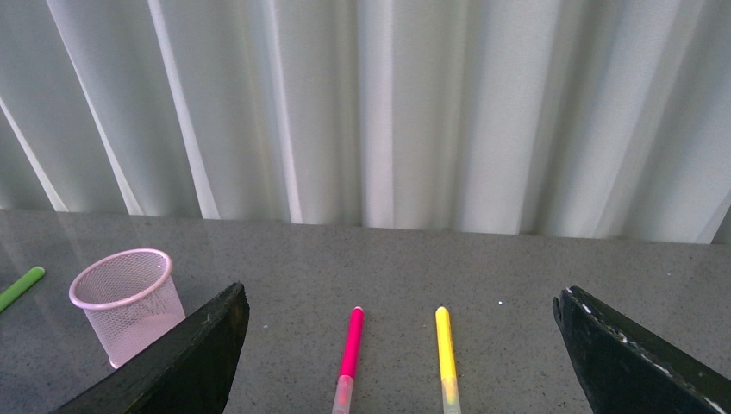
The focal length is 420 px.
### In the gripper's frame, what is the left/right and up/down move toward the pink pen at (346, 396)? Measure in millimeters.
27 mm to the left; 263 mm down

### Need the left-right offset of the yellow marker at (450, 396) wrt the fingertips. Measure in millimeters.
67 mm to the right

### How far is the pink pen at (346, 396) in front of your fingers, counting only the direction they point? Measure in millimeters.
157 mm

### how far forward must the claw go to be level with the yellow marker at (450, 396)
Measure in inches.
6.1 in

